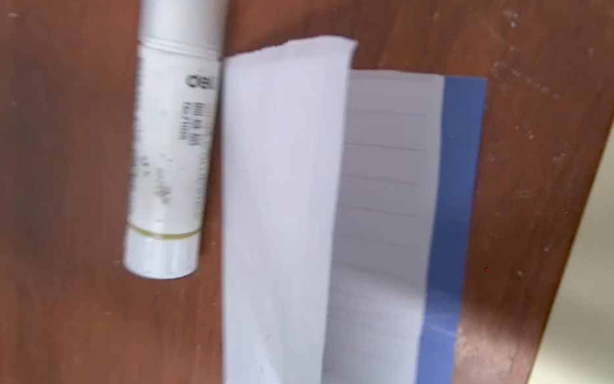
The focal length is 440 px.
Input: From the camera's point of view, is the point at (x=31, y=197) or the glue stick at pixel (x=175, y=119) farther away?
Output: The point at (x=31, y=197) is deeper.
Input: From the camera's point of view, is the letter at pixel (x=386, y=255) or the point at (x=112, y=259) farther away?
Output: The point at (x=112, y=259) is deeper.
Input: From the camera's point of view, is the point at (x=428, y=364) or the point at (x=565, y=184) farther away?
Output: The point at (x=428, y=364) is deeper.
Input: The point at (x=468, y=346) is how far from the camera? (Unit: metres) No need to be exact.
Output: It's roughly 0.13 metres from the lens.
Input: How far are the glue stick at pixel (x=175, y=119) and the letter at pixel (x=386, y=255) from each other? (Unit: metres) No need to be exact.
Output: It comes to 0.08 metres.
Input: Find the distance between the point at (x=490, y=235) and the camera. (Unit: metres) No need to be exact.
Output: 0.12 metres or so.
